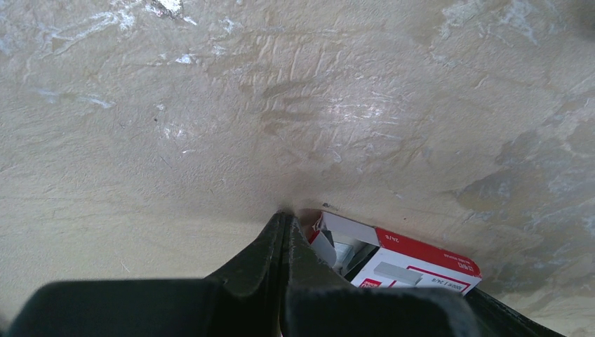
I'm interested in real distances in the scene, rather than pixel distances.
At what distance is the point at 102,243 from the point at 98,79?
88 mm

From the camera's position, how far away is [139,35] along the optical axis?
101mm

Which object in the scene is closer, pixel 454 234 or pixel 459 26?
pixel 459 26

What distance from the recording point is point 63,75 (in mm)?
106

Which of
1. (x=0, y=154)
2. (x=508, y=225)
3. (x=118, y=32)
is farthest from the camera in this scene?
(x=508, y=225)

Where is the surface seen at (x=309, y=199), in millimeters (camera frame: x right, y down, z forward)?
(3, 14, 143)

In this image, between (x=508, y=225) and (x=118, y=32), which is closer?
(x=118, y=32)

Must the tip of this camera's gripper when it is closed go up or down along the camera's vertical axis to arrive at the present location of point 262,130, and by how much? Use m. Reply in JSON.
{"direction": "up", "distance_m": 0.041}

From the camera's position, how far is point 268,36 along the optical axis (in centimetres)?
10.3

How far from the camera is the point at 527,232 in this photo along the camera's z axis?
164mm

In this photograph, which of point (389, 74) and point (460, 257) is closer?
point (389, 74)

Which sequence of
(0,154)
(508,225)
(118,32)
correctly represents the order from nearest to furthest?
1. (118,32)
2. (0,154)
3. (508,225)

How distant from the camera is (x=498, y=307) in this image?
158 millimetres

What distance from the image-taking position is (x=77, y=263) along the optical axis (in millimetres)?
159

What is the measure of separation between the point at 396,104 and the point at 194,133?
0.082m

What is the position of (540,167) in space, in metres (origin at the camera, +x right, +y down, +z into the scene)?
(0.112, -0.002, 0.140)

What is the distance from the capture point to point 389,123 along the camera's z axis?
0.405 ft

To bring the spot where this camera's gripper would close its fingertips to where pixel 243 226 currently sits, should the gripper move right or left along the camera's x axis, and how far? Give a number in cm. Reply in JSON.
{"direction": "left", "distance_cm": 2.2}

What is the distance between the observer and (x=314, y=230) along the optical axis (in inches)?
5.94

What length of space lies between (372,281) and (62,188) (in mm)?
154

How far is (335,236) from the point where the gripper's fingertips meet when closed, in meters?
0.025

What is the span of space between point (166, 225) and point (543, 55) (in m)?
0.175

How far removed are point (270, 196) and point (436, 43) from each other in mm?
91

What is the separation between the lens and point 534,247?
0.171 meters

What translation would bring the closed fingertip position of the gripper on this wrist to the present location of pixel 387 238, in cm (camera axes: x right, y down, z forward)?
(5.1, 1.0, 0.4)

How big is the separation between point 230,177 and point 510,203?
14.0 cm

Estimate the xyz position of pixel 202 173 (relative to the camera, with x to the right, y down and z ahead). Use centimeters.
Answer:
(-4.4, 0.1, 13.2)
